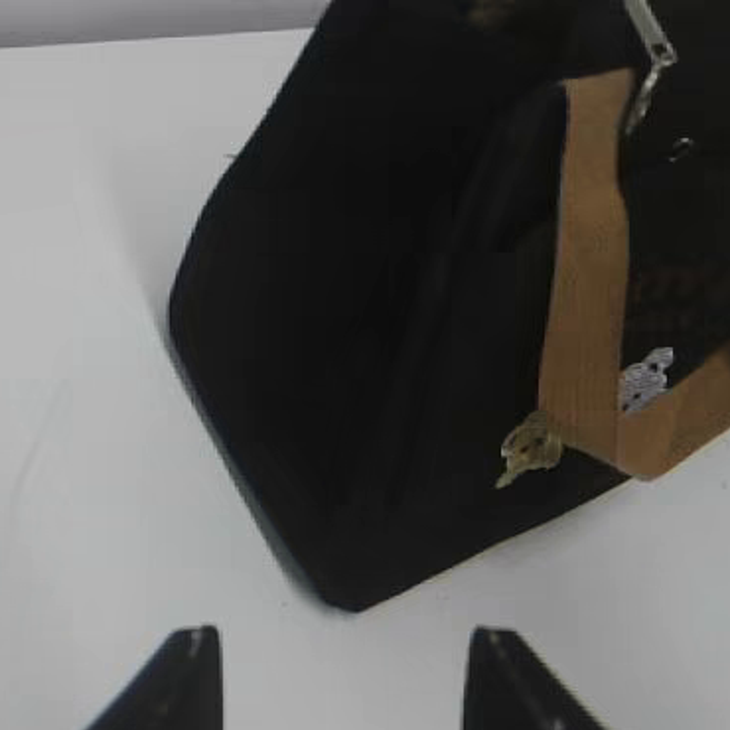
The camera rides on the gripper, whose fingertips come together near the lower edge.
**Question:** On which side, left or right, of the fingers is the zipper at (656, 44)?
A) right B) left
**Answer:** A

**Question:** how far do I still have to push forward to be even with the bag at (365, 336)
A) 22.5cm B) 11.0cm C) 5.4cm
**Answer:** A

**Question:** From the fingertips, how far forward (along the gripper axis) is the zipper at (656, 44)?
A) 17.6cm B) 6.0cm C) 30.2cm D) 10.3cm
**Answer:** A

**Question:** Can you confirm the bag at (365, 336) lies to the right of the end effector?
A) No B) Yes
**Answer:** B

